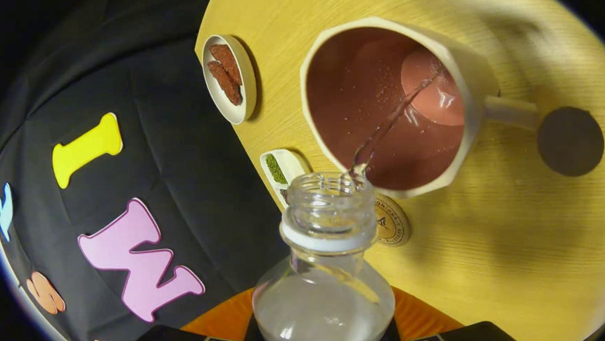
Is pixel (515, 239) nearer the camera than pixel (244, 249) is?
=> Yes.
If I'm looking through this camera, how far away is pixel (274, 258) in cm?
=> I'd say 62.6 cm.
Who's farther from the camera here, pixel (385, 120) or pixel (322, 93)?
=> Pixel (385, 120) is the more distant one.
